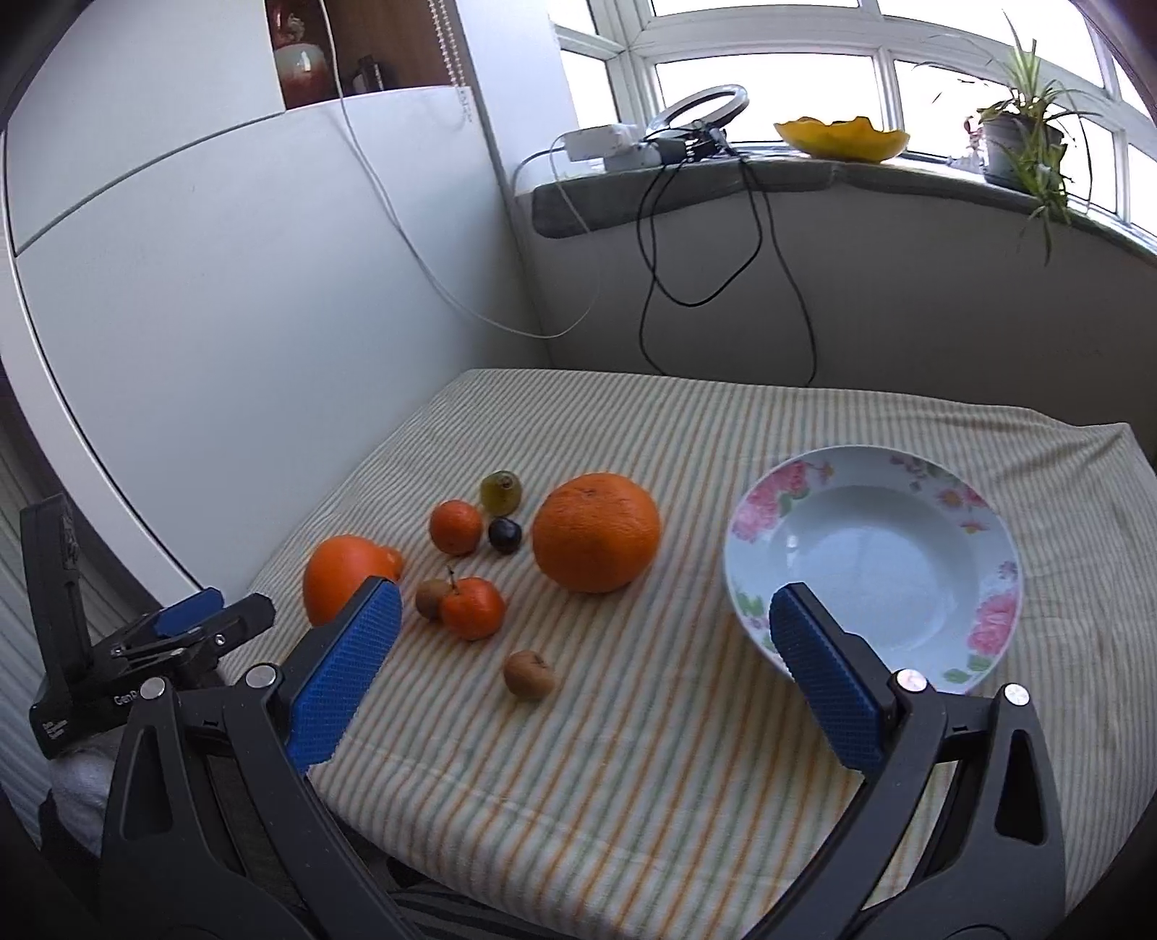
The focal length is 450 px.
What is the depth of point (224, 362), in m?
0.299
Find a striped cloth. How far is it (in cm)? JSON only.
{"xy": [669, 791], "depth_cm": 15.5}
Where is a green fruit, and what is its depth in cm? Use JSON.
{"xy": [500, 494], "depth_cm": 31.9}
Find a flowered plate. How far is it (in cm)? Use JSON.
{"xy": [902, 549], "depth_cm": 21.2}
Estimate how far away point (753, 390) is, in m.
0.382
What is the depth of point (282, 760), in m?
0.042
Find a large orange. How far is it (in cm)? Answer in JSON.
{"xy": [596, 530], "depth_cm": 22.7}
